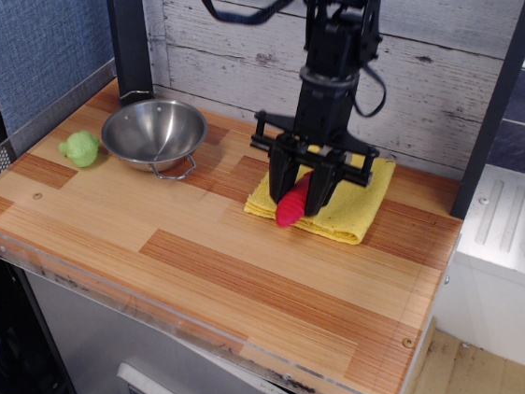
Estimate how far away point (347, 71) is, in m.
0.398
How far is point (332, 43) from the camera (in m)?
0.384
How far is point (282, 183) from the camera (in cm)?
45.5
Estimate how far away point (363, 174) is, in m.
0.421
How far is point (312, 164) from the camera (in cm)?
43.9
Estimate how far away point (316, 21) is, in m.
0.401
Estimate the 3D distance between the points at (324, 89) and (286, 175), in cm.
8.6
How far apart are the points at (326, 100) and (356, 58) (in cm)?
3.4
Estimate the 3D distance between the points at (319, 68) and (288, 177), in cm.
9.8
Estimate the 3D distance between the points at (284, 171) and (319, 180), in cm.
3.1
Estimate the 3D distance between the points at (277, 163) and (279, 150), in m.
0.011
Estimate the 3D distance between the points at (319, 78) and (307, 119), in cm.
3.3
